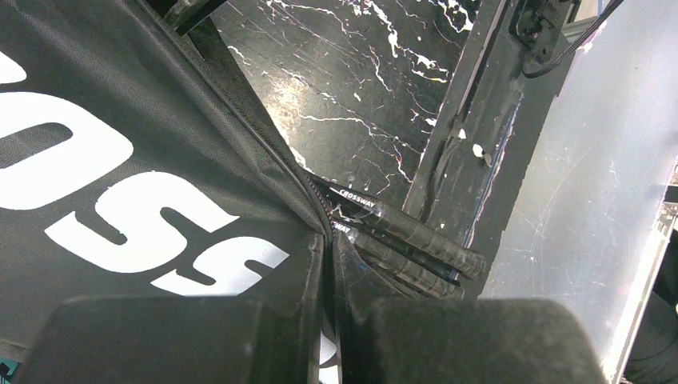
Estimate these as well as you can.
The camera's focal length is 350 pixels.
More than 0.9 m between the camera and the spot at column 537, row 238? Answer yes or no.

No.

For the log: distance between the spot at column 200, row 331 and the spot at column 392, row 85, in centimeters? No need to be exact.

31 cm.

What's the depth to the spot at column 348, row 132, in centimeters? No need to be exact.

30 cm.

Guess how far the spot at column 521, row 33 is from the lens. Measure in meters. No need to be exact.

0.37 m.

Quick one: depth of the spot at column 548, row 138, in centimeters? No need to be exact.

43 cm.

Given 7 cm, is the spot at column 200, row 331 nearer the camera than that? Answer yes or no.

Yes.

